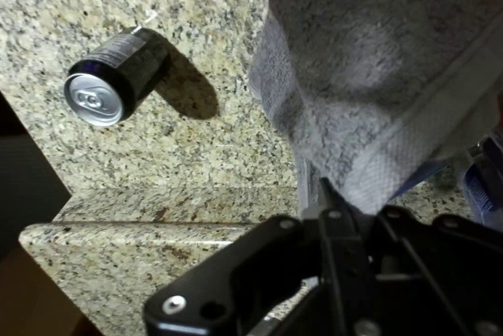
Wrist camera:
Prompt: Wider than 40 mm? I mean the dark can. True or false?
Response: True.

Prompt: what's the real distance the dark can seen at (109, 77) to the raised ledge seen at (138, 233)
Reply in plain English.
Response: The dark can and the raised ledge sit about 240 mm from each other.

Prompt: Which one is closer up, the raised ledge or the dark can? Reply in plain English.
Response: Measured from the camera, the closer of the raised ledge and the dark can is the dark can.

